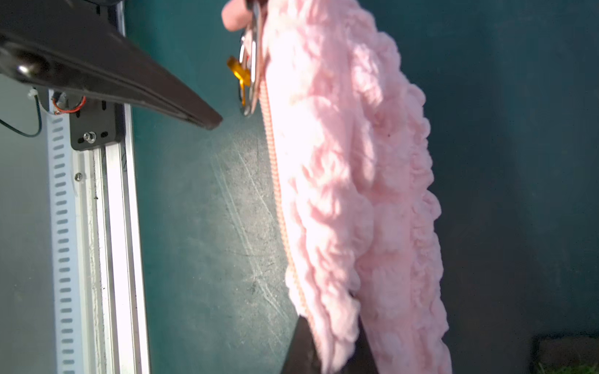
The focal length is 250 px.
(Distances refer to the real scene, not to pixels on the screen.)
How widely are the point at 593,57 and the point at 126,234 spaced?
1.578ft

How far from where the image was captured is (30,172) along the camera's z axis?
354 millimetres

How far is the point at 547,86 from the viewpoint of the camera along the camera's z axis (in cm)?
18.9

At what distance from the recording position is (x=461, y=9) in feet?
0.68

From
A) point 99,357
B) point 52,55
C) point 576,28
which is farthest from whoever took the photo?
point 99,357

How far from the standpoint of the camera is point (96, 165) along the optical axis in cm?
32.3

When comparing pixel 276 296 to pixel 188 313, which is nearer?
pixel 276 296

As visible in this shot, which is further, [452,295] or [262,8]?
[452,295]

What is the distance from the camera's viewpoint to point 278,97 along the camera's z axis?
0.07m

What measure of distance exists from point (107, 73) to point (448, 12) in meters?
0.26

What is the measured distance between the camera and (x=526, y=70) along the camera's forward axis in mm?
193

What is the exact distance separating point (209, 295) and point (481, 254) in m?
0.26

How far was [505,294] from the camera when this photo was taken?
19.5cm

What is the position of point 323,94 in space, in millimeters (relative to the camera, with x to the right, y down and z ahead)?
(8, -26, 74)

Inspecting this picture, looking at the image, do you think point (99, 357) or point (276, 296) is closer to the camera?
point (276, 296)

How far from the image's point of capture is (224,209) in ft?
0.88

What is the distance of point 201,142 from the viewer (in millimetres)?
281

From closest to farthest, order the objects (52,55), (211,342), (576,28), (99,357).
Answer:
(52,55) < (576,28) < (211,342) < (99,357)

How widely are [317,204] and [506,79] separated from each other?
0.23 metres

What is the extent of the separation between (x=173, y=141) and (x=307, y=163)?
268 mm

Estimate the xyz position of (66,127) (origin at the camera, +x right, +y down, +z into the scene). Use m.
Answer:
(-0.302, -0.072, 0.338)

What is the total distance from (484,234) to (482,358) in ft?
0.31

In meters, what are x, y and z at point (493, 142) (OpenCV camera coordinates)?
(0.166, -0.036, 0.199)
